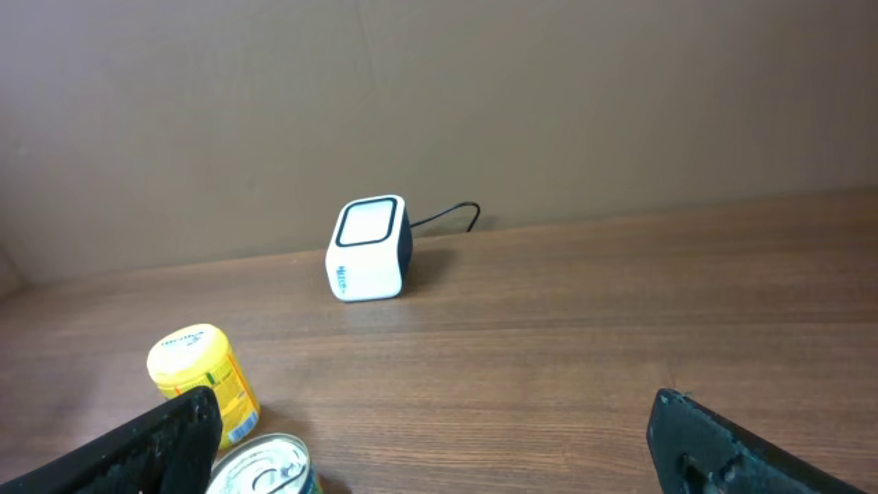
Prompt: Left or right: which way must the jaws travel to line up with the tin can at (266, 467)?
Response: left

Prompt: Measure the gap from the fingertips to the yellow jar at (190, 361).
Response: 301 mm

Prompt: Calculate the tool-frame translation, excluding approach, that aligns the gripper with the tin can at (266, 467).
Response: 113 mm left, 185 mm down

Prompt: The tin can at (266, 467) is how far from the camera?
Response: 294 mm

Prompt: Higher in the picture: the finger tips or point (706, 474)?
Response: the finger tips

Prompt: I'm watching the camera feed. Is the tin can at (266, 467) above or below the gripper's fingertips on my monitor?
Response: below

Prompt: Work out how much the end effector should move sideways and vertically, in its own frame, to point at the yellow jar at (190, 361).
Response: 184 mm left, 144 mm down

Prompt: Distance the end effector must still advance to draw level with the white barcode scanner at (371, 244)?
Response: 400 mm

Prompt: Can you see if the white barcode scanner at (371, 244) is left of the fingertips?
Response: yes

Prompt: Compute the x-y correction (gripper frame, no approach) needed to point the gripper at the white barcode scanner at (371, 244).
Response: 77 mm left, 144 mm down

